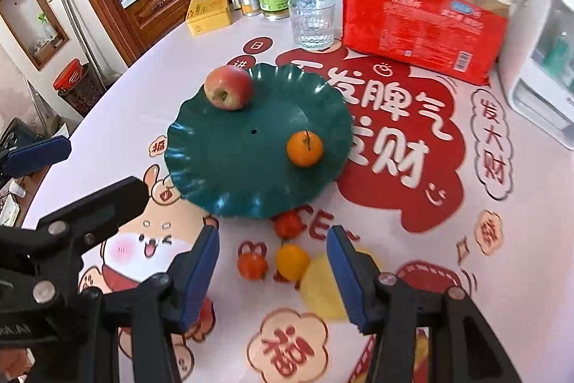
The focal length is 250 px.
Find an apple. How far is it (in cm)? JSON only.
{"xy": [227, 84], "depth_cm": 30.5}
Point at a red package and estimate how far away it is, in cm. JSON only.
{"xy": [421, 4], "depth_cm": 25.3}
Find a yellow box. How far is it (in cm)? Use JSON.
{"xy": [209, 13], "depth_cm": 47.5}
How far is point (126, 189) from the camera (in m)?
0.089
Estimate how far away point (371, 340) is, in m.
0.184
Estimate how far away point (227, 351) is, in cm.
19.8
